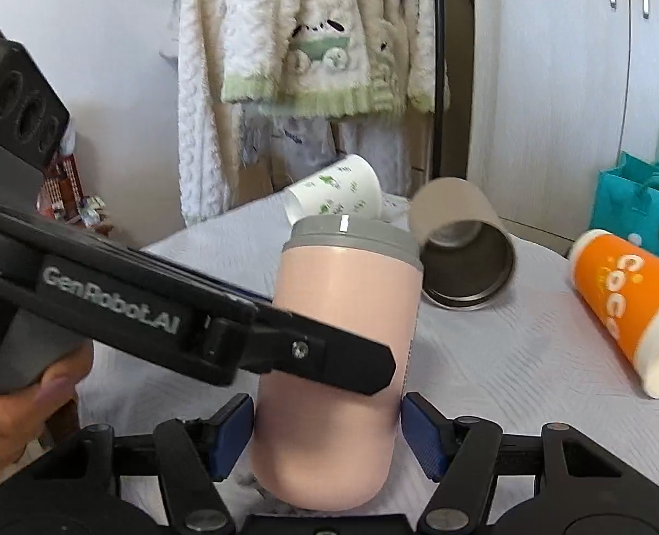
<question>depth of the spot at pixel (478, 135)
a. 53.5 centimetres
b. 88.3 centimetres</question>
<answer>b.</answer>
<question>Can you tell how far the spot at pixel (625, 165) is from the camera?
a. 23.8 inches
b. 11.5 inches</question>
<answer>a.</answer>
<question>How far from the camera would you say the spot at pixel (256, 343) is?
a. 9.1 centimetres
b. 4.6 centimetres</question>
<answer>a.</answer>
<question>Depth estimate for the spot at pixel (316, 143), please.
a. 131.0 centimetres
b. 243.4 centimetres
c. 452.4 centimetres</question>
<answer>a.</answer>
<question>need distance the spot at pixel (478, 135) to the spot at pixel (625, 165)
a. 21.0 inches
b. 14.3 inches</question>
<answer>b.</answer>
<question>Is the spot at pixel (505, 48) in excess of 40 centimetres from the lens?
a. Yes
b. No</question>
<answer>a.</answer>
